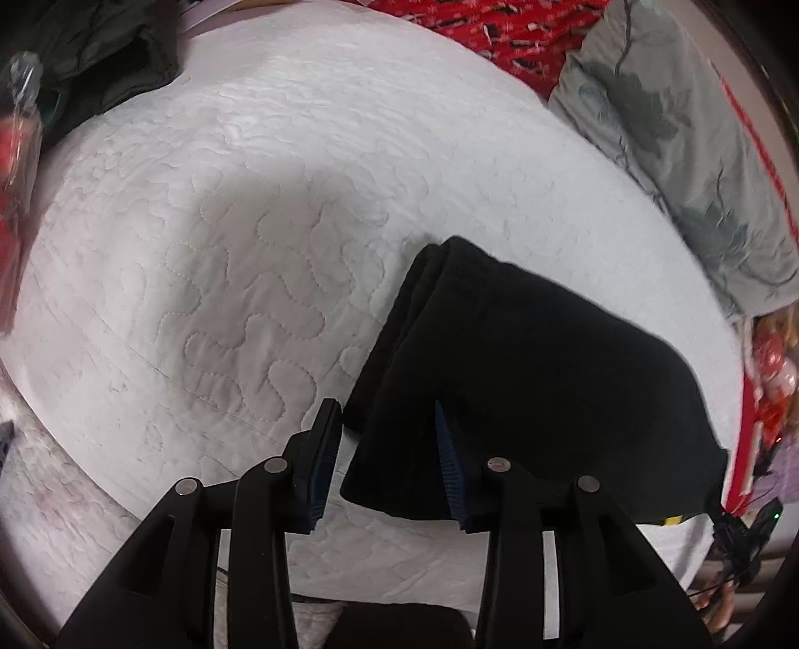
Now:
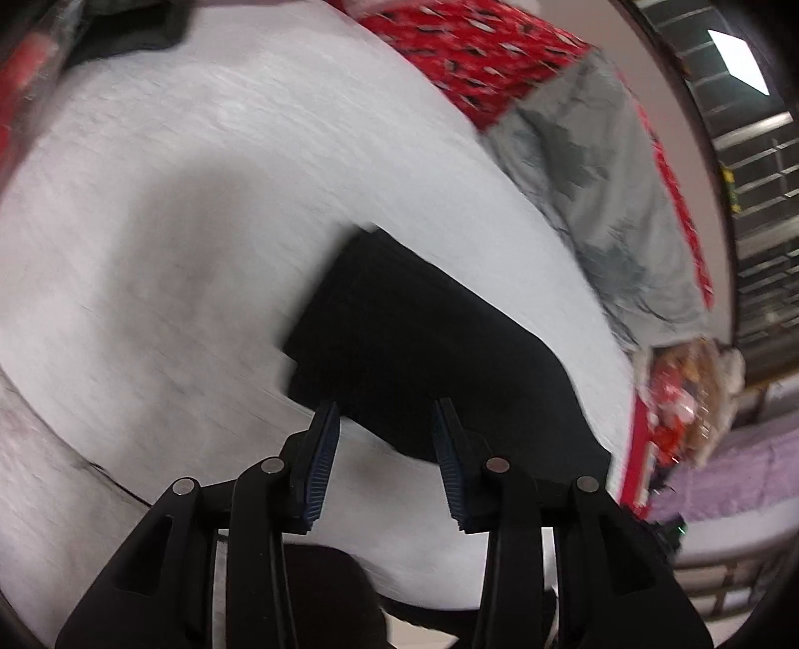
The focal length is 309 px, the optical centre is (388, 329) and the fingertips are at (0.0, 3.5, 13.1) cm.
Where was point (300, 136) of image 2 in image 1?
[332, 134]
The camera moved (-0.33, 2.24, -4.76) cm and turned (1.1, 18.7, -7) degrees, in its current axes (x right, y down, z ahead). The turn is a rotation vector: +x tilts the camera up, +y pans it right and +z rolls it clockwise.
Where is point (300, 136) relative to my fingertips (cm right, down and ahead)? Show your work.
In image 1: (332, 134)
Lens distortion: too large to triangulate
Depth ~ 18.7 cm
Right of the camera ~ -6.4 cm
Down from the camera ~ -14.0 cm
Offset = (right, down, depth) - fingertips = (-6.4, -14.0, 18.7) - (0.0, 3.5, 13.1) = (-6.4, -17.5, 5.6) cm
Between the fingers? no
